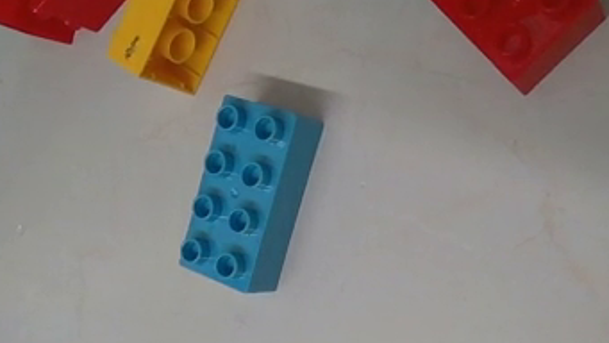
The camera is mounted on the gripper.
### Does the long blue studded brick fit in 20 mm of space side to side? Return a boolean.
false

### How far does the long blue studded brick extend at its longest?
approx. 62 mm

### The long blue studded brick is how far from the camera?
approx. 239 mm

